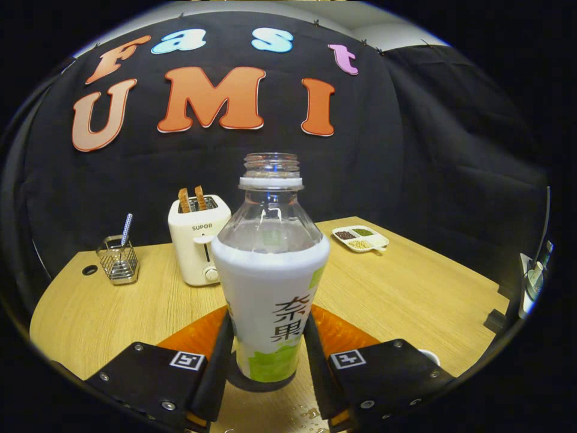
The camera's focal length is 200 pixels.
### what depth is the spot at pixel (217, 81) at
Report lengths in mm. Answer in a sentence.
The spot at pixel (217, 81) lies at roughly 480 millimetres from the camera.

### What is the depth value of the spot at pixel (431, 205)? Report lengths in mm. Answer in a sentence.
The photo places the spot at pixel (431, 205) at a depth of 897 millimetres.

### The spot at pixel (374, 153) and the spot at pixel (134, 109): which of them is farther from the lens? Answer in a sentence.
Between the spot at pixel (374, 153) and the spot at pixel (134, 109), the greater distance from the camera belongs to the spot at pixel (374, 153).

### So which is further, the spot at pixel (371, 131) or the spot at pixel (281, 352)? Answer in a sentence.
Of the spot at pixel (371, 131) and the spot at pixel (281, 352), the camera is farther from the spot at pixel (371, 131).

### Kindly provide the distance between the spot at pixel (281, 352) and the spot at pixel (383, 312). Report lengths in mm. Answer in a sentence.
Measured in 3D, the distance from the spot at pixel (281, 352) to the spot at pixel (383, 312) is 267 millimetres.

